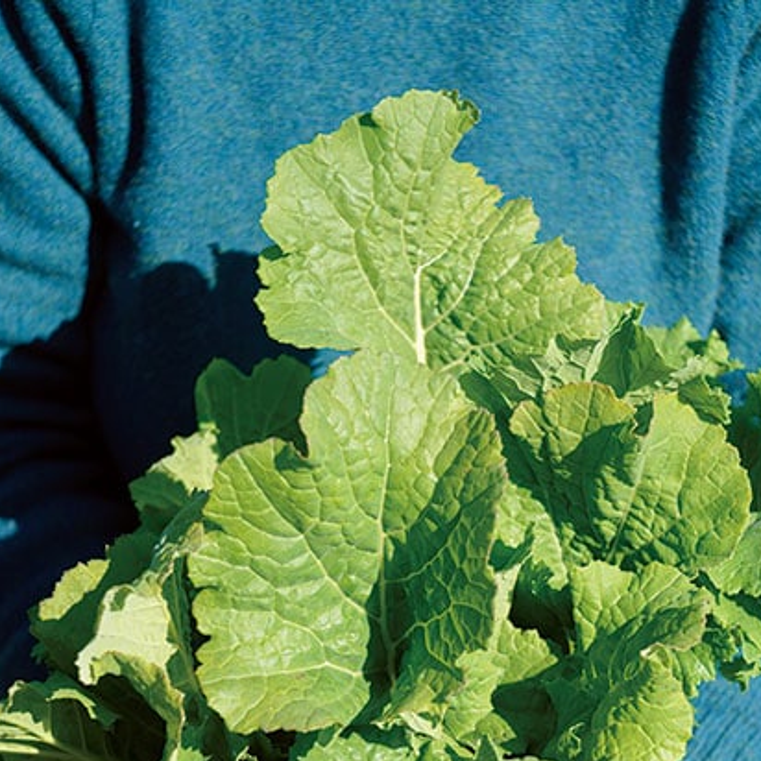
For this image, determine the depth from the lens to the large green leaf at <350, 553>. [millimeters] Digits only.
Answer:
964
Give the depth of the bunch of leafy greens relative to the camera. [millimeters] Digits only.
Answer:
953
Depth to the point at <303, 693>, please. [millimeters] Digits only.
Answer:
967
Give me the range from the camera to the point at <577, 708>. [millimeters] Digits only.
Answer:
982
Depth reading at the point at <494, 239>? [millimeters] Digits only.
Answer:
1018
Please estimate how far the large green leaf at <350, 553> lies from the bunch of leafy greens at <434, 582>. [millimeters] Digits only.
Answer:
37
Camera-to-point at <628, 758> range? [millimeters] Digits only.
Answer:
948
